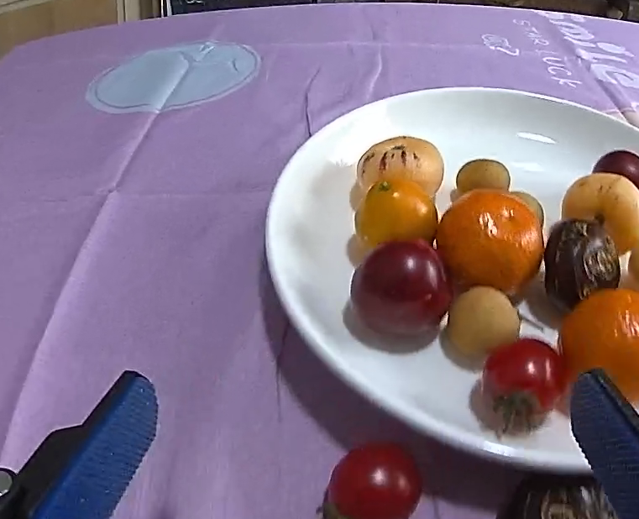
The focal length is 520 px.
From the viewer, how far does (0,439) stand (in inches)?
7.41

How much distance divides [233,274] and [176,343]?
48mm

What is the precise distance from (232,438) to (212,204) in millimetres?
150

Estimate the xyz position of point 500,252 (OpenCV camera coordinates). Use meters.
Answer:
(0.073, -0.002, 0.201)

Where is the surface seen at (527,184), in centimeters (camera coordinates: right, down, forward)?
(12.5, -4.4, 29.0)

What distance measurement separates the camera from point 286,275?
0.204m

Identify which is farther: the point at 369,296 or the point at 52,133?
the point at 52,133

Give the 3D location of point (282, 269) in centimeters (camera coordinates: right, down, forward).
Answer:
(-1.5, 0.4, 20.6)

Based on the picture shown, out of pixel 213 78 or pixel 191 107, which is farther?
pixel 213 78

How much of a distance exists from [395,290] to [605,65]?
1.392 feet

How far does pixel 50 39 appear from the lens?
570 mm

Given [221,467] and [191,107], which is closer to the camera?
[221,467]

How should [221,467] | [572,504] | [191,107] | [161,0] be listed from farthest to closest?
[161,0], [191,107], [221,467], [572,504]

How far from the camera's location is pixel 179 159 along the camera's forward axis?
0.337 meters

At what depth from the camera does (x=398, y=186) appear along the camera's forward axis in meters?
0.225

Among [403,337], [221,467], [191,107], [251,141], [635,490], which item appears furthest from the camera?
[191,107]

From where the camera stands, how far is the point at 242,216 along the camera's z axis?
0.289 metres

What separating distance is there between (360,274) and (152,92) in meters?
0.309

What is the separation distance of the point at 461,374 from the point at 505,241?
0.057m

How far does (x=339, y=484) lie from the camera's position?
0.514 feet

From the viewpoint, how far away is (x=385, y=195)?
0.223 m

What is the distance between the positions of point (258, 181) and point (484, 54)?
28.9cm

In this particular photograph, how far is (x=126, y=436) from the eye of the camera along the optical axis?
0.331 ft
